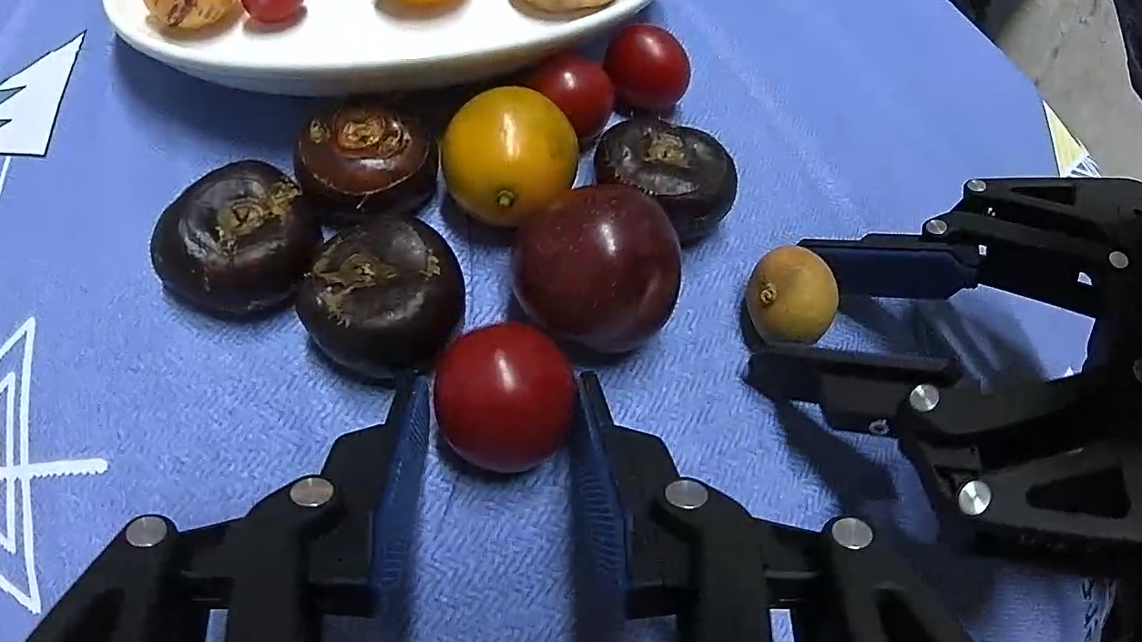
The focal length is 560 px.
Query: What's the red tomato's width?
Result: 0.029 m
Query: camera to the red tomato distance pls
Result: 0.105 m
